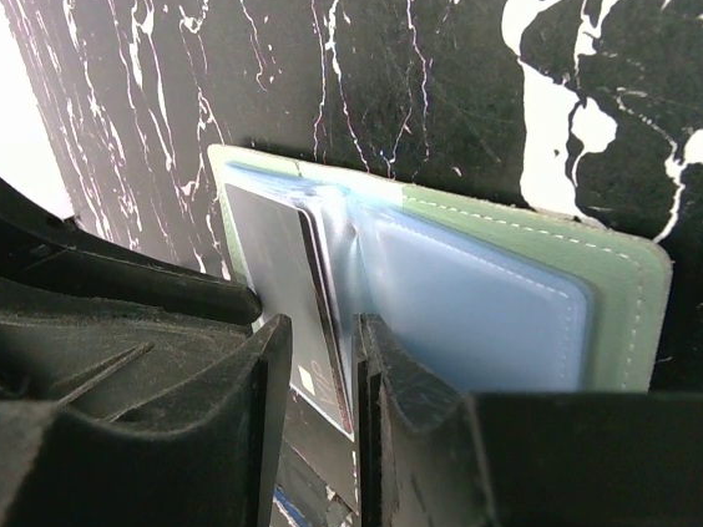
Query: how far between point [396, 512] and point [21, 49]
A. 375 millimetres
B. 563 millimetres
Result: B
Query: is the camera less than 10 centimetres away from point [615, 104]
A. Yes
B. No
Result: A
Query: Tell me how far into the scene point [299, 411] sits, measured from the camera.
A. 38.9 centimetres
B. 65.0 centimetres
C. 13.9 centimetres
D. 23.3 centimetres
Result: D
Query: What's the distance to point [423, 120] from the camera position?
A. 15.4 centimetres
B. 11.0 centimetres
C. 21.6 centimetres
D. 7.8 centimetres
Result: B
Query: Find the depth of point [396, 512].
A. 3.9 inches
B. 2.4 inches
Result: B
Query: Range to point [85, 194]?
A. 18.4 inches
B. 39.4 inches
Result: A
